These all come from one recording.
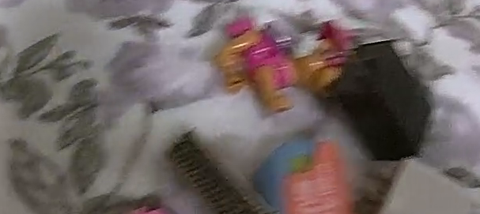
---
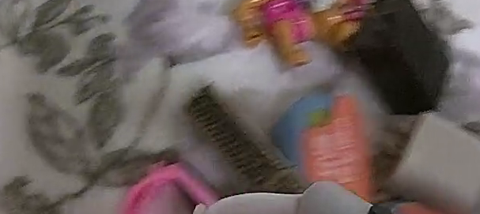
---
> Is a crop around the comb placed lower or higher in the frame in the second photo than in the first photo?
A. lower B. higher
B
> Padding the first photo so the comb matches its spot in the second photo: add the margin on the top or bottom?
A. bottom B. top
A
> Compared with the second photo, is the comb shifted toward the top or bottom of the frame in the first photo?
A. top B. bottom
B
